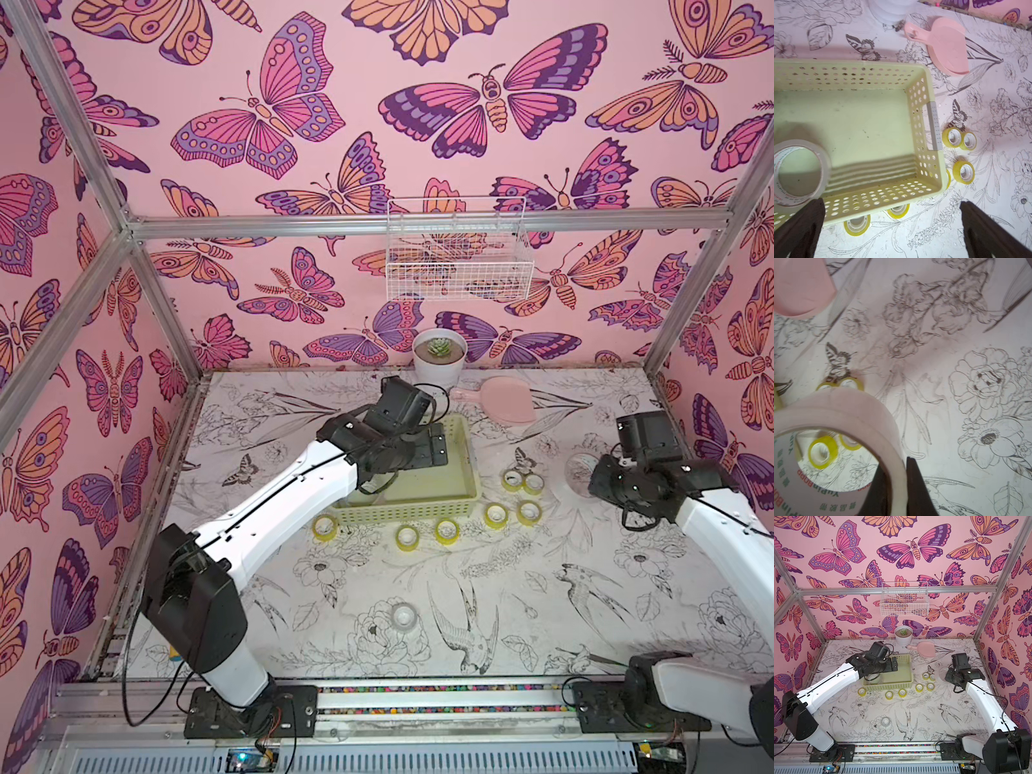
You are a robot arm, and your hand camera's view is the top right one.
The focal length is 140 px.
How far does the storage box located at column 849, row 76 sit from the gripper fingertips? Use a full sentence. -> Distance from the claw tips to the storage box located at column 849, row 76 is estimated at 0.222 meters.
